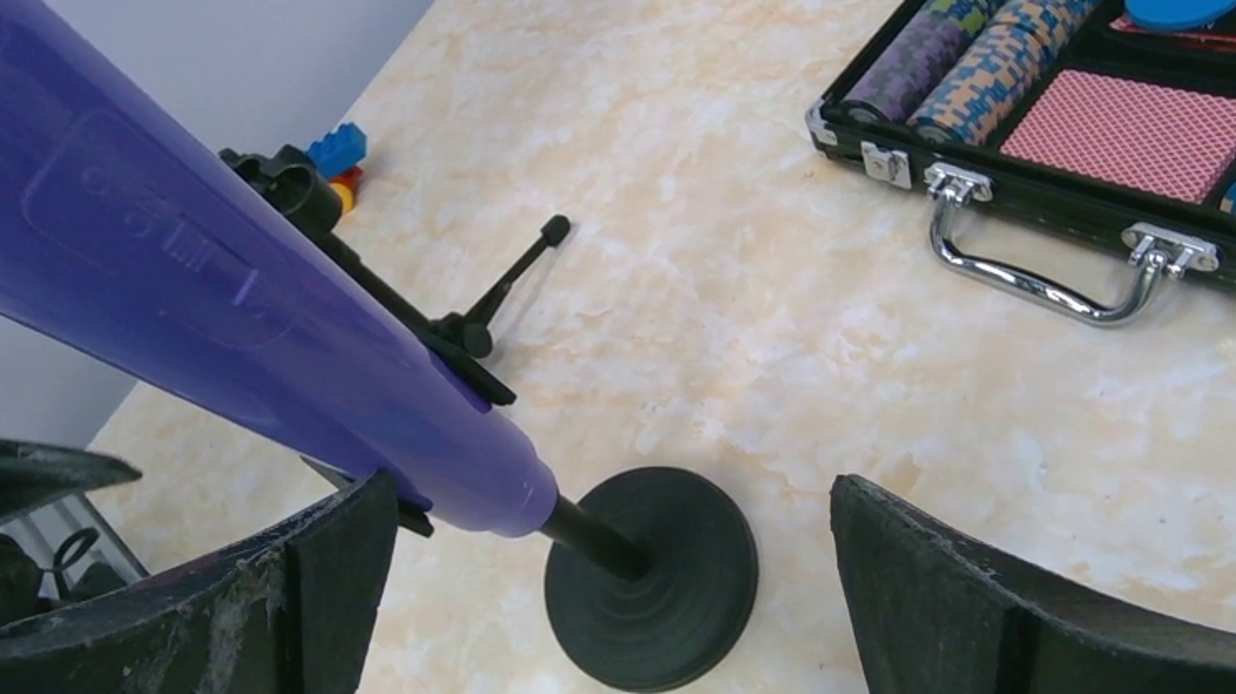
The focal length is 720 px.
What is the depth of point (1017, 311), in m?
0.342
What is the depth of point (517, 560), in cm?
39.8
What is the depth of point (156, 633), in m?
0.073
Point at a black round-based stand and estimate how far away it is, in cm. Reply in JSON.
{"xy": [653, 560], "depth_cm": 34.6}
